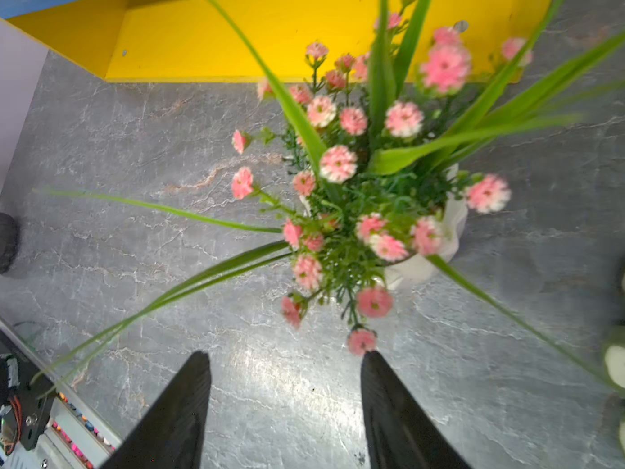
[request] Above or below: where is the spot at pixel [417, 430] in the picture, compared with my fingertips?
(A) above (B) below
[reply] B
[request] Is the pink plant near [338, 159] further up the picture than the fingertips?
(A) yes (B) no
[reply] A
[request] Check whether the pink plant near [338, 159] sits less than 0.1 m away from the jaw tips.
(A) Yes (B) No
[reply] A
